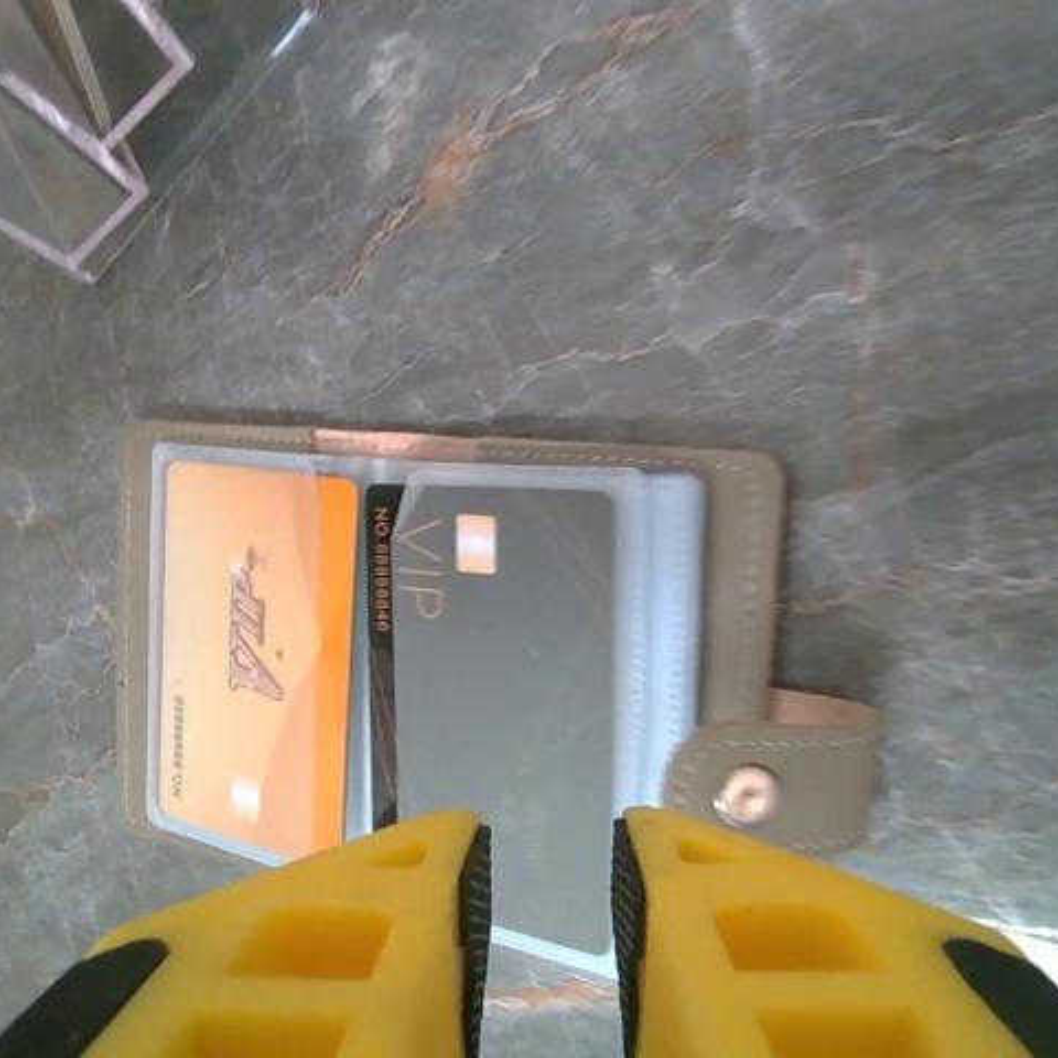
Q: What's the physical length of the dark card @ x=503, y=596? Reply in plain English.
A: The estimate for the length of the dark card @ x=503, y=596 is 3.4 inches.
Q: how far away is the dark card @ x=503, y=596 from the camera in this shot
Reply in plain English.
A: In this image, the depth of the dark card @ x=503, y=596 is roughly 6.4 inches.
